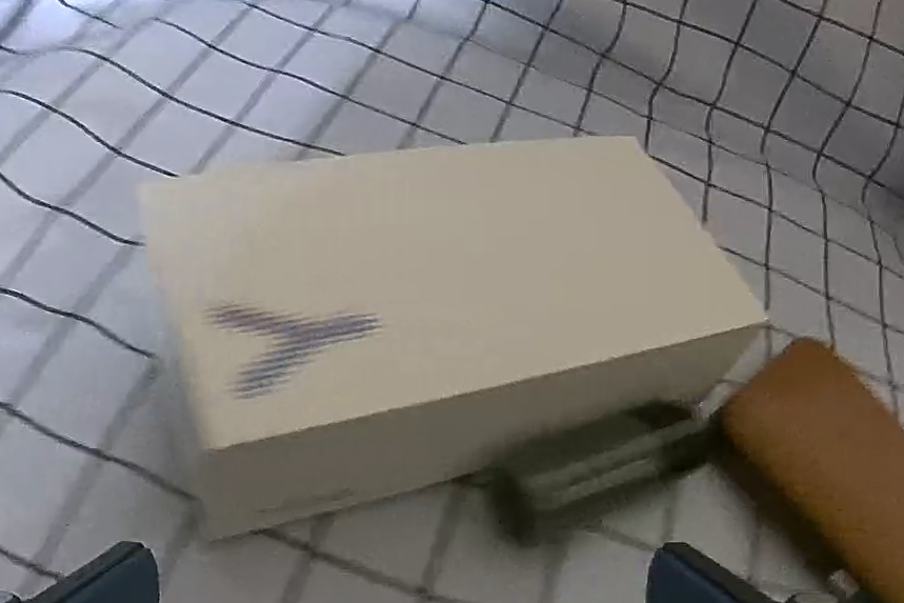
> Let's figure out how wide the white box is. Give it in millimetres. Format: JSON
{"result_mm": 99}
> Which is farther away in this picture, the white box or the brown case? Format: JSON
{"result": "brown case"}
